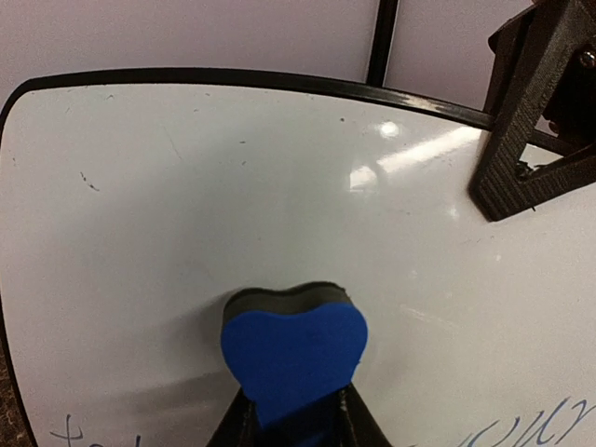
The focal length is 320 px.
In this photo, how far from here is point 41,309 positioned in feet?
0.361

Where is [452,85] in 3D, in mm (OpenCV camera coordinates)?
(342, -294, 571)

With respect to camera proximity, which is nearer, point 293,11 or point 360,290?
point 360,290

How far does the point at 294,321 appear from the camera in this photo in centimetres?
7.6

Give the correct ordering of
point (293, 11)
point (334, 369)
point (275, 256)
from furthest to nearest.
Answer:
1. point (293, 11)
2. point (275, 256)
3. point (334, 369)

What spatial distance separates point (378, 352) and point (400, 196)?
0.052 metres

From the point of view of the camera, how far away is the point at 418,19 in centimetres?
56.2

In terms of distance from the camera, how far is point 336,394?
0.261 ft

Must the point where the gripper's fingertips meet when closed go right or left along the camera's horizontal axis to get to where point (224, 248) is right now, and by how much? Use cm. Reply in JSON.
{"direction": "left", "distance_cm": 2.3}

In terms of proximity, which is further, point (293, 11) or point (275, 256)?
point (293, 11)

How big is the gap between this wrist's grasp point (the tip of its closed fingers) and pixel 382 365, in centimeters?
3.1

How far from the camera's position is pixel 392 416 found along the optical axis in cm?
10.2

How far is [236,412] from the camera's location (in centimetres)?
7.8

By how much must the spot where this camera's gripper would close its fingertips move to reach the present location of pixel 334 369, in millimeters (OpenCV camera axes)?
(10, -16, -14)

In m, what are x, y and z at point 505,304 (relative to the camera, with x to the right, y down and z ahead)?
(0.077, 0.029, 0.094)

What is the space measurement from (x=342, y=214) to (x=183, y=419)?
10.2cm

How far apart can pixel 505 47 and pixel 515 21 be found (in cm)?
1.5

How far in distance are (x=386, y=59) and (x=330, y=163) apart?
70.4 cm

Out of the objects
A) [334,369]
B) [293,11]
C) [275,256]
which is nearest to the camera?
[334,369]

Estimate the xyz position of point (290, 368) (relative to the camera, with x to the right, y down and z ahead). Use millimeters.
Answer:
(0, 37, 77)

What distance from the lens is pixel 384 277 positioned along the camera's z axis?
0.096 meters

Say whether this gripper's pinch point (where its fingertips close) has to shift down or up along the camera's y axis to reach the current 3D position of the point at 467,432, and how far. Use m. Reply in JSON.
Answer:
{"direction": "down", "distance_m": 0.034}

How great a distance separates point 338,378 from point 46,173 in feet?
0.427

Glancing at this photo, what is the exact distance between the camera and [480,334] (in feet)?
0.315

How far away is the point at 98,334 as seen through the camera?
10.8 cm

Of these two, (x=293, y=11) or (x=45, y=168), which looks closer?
(x=45, y=168)
